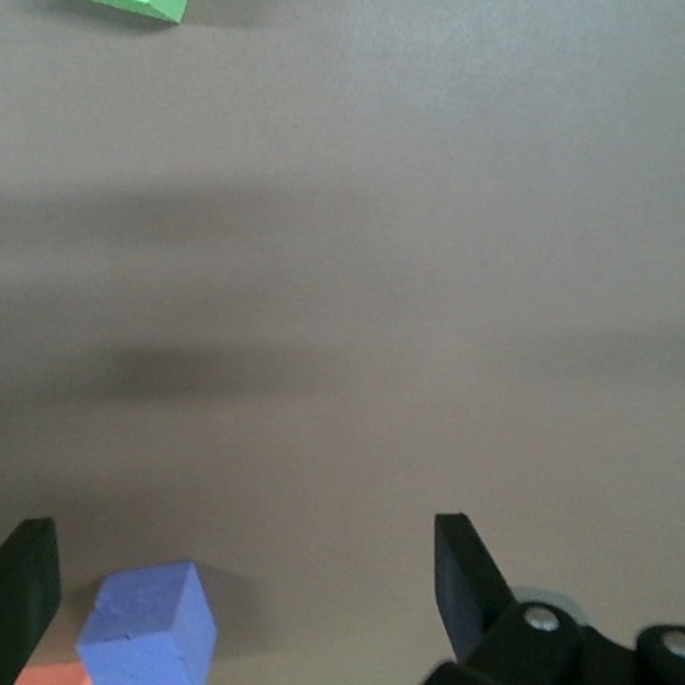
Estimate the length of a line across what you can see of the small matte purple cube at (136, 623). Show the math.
Physical size ≈ 8.2 cm
Endpoints: (86, 623), (214, 623)
Apparent size = 214 − 86 = 128 px
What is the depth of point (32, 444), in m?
0.394
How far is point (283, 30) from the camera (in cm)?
32.0
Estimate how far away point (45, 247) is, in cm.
35.8
